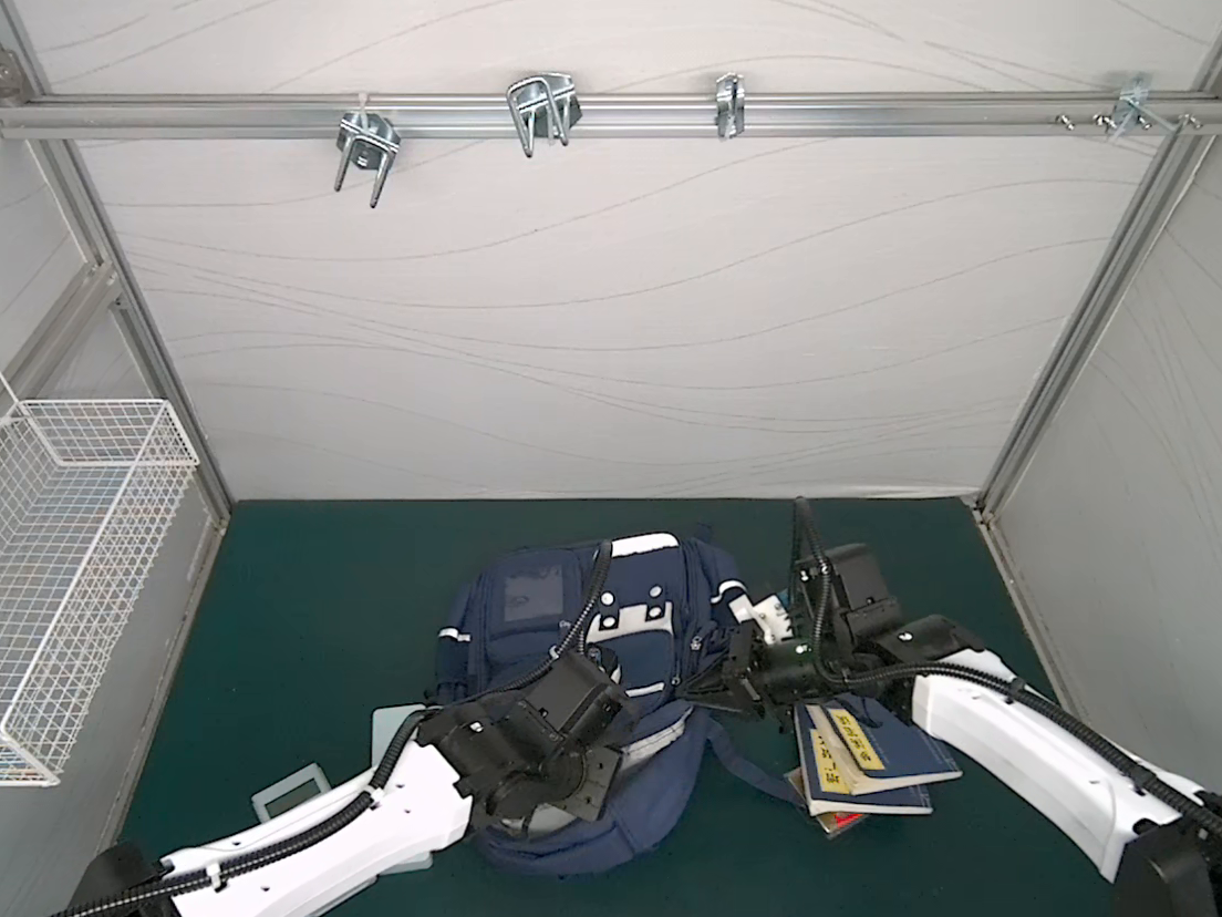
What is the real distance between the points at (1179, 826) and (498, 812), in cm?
41.0
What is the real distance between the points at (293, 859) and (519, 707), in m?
0.20
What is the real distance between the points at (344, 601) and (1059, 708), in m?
0.95
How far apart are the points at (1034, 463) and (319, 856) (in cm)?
114.0
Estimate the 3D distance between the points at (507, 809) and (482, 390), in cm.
68.8
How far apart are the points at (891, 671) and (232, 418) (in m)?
0.95
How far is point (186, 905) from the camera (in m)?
0.43
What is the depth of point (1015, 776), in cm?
54.0
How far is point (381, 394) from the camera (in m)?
1.11
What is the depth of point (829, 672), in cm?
66.4
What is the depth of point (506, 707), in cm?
62.0
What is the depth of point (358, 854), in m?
0.48
